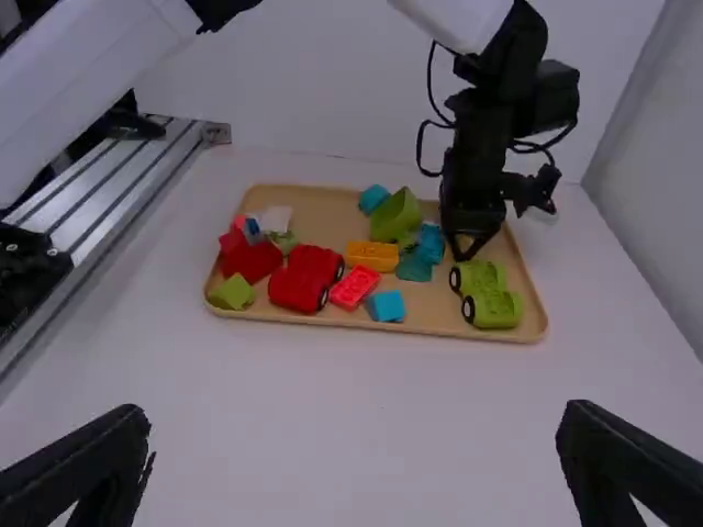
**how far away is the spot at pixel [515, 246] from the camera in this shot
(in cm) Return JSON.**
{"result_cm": 57.9}

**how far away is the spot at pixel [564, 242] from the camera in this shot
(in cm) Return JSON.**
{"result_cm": 61.5}

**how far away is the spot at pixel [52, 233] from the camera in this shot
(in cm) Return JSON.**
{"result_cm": 47.7}

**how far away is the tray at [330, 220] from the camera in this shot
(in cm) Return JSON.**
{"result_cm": 60.0}

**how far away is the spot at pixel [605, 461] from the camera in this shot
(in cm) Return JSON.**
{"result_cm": 7.8}

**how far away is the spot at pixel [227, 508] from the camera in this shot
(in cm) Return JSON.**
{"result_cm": 31.0}

